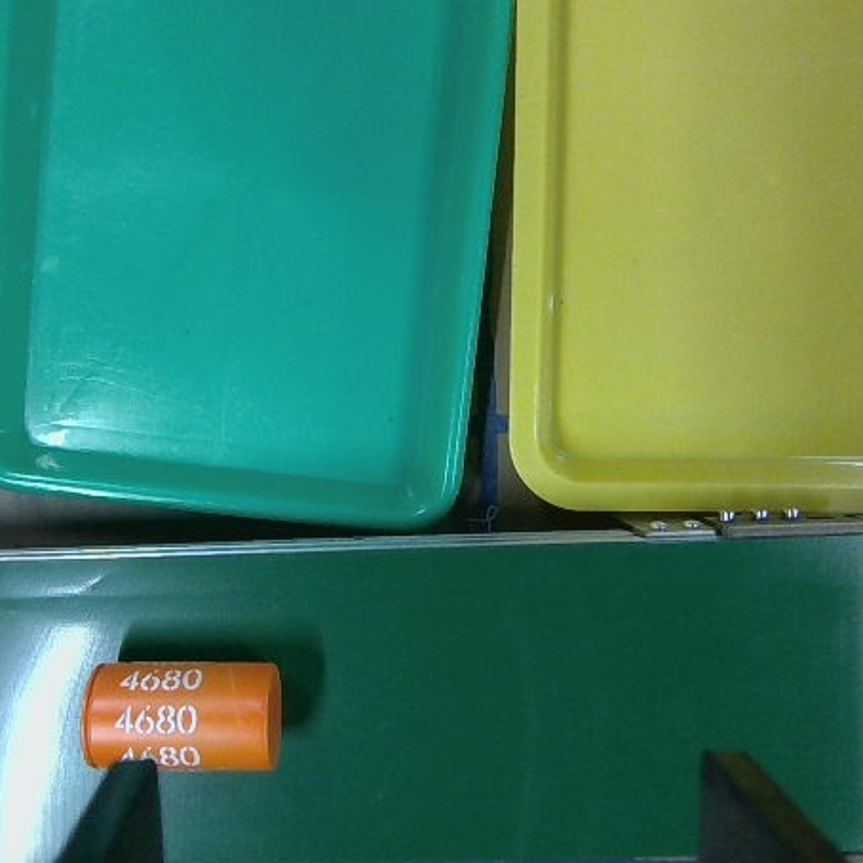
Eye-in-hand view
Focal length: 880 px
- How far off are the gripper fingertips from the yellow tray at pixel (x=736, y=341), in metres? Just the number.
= 0.36
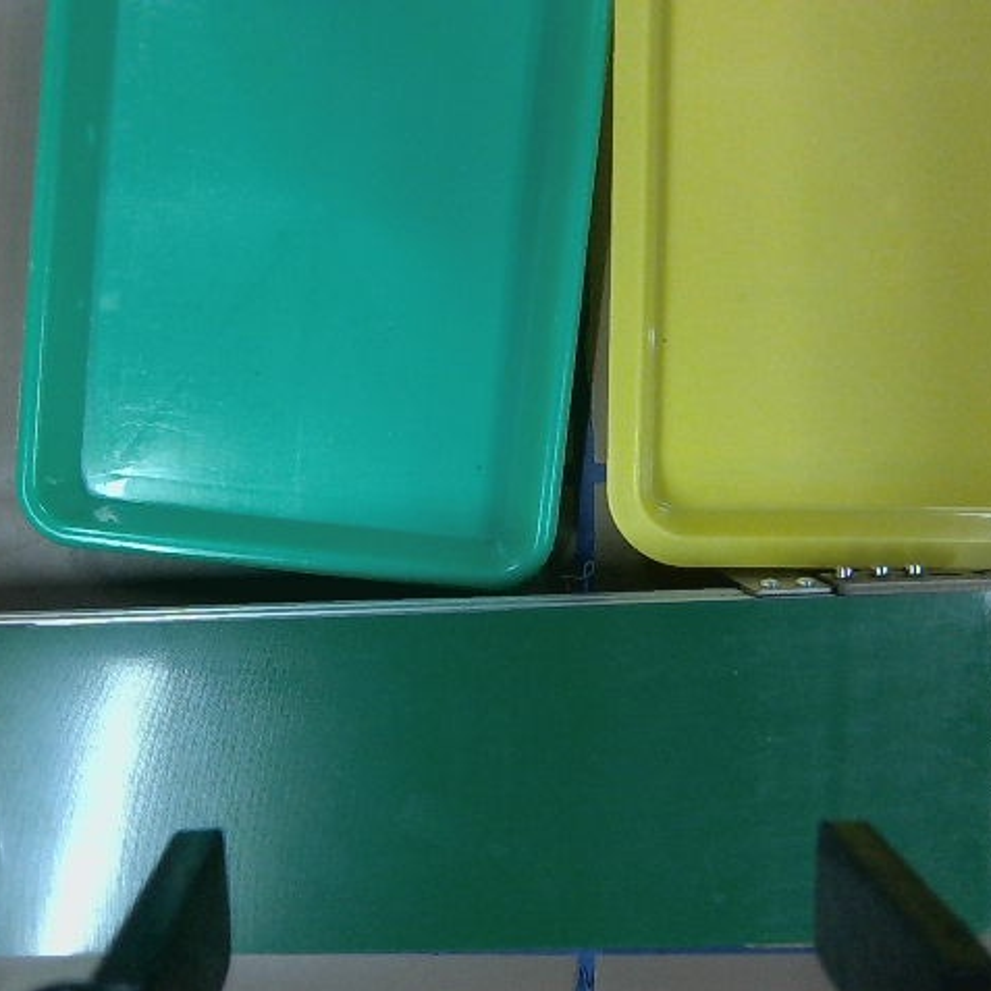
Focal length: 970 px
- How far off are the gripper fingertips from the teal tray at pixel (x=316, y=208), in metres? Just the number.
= 0.36
